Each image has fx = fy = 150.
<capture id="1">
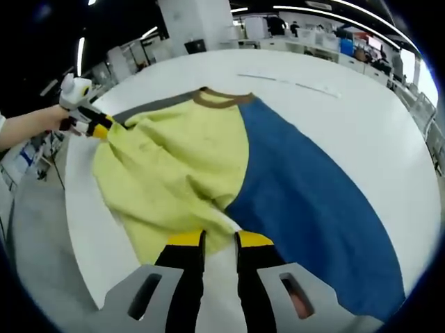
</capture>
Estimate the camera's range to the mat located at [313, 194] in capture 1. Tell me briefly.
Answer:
Depth: 0.123 m.
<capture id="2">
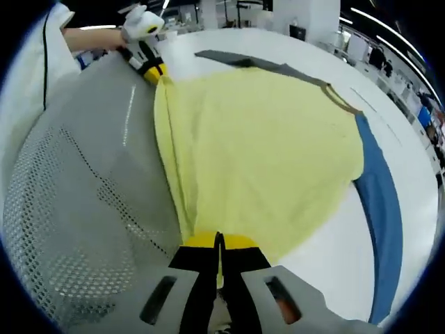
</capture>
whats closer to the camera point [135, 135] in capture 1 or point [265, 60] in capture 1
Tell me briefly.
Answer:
Point [135, 135] in capture 1, it seems.
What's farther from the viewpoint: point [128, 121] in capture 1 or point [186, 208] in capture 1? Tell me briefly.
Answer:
point [128, 121] in capture 1
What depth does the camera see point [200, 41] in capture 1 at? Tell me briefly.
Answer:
Its depth is about 1.888 m.
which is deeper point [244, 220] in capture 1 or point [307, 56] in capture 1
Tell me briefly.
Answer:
It's point [307, 56] in capture 1.
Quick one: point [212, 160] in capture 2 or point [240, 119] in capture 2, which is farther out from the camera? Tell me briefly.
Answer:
Point [240, 119] in capture 2 sits farther back.
